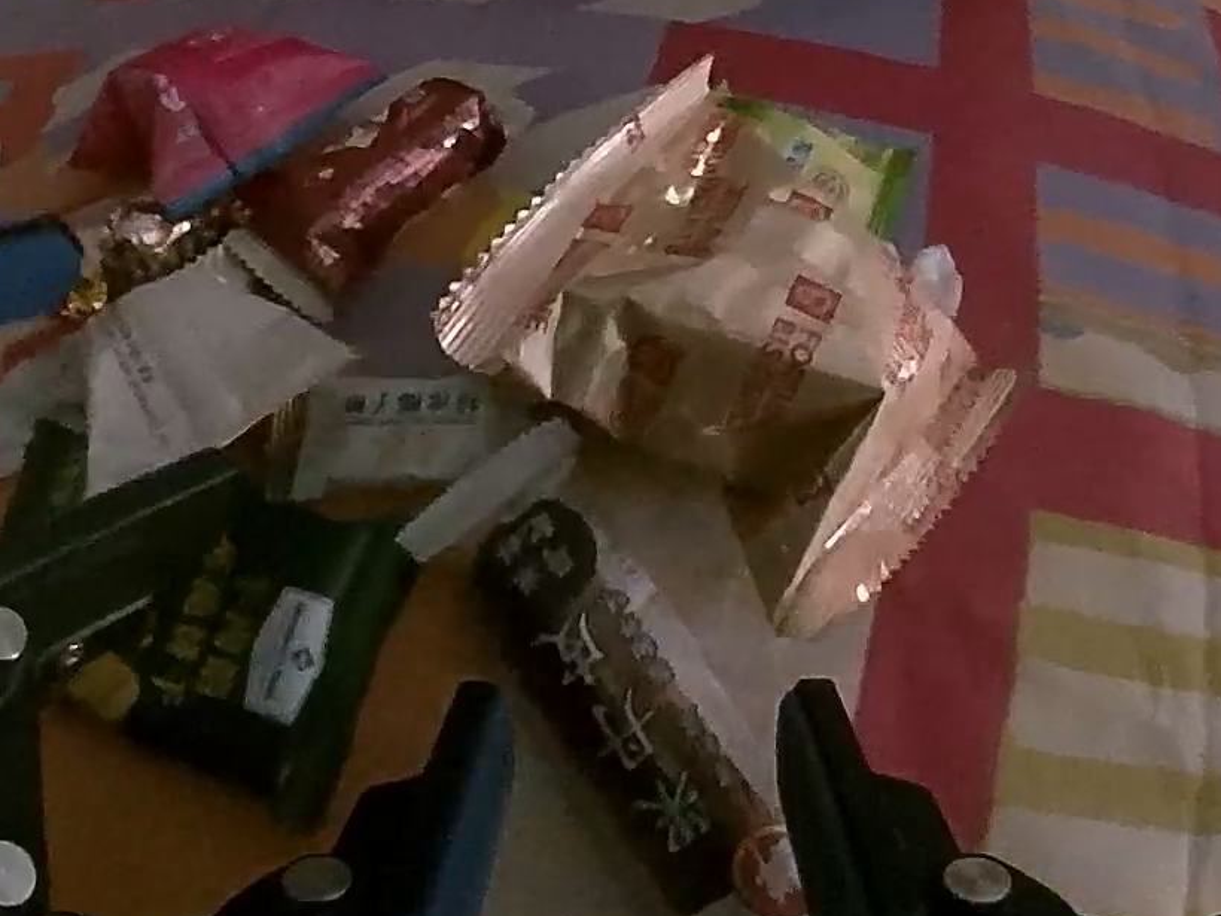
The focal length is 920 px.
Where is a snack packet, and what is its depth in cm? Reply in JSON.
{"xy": [676, 298], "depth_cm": 12.4}
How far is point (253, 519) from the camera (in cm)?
14.4
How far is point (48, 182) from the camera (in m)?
0.199
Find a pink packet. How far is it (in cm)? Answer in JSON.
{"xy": [188, 116], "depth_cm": 16.5}
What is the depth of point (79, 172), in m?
0.200
